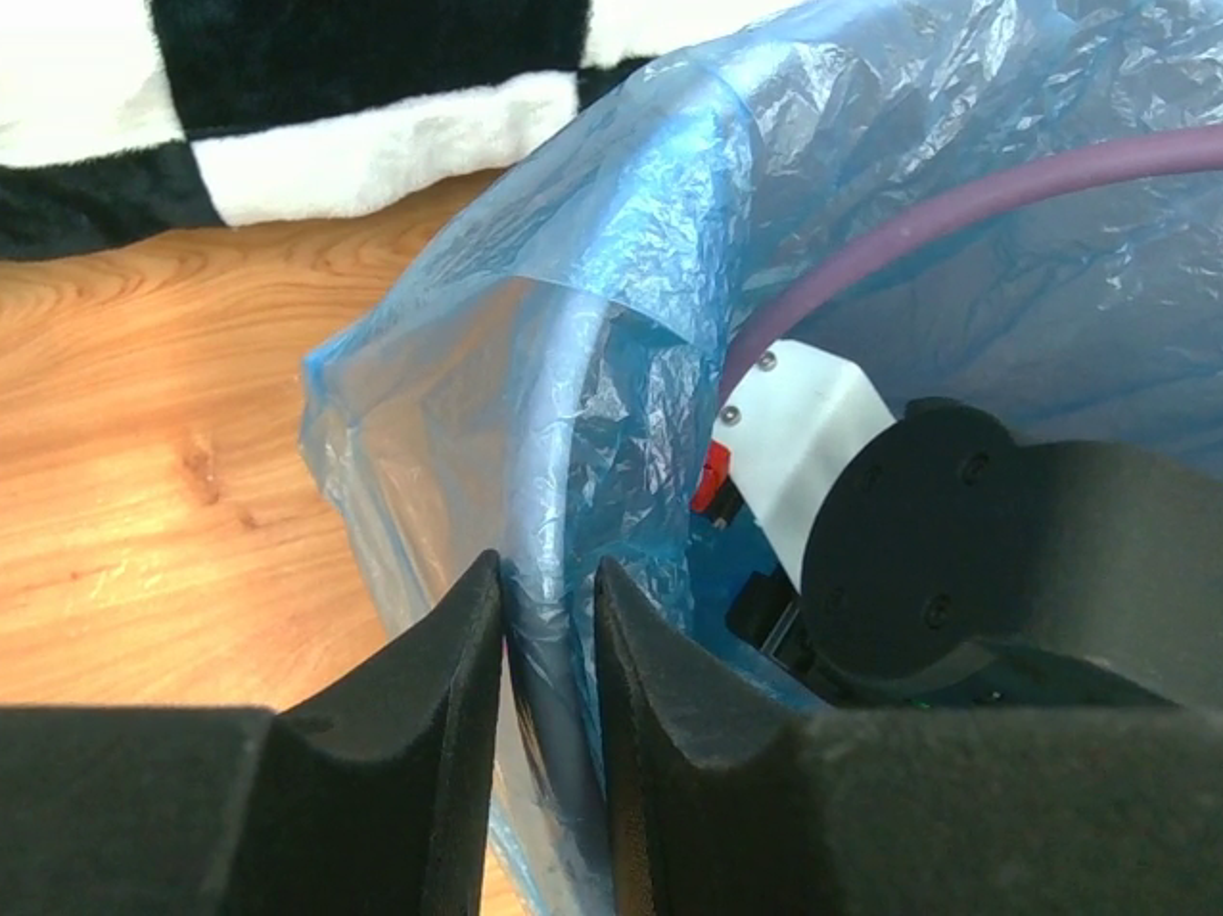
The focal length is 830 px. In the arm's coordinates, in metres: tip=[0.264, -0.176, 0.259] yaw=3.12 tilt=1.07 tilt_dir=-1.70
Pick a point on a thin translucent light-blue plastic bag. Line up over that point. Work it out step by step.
Thin translucent light-blue plastic bag: at (1133, 313)
Where the gripper would land: (549, 567)
Offset right in the picture ~ 0.156 m
Offset up in the picture ~ 0.070 m
Picture right, in the arm's axes = (cos(yaw), sin(yaw)) = (cos(3.12), sin(3.12)) = (-1.000, 0.022)
Picture up, in the arm's axes = (-sin(yaw), cos(yaw)) = (-0.022, -1.000)
Move = offset right * picture right + offset up * picture up = 0.156 * (-1.000, 0.022) + 0.070 * (-0.022, -1.000) = (-0.158, -0.067) m
New position = tip + move = (0.264, -0.176) + (-0.158, -0.067) = (0.106, -0.243) m
Distance to move = sqrt((-0.158)**2 + (-0.067)**2) = 0.172 m
Already lined up (within 0.02 m)? 0.172 >= 0.02, so no
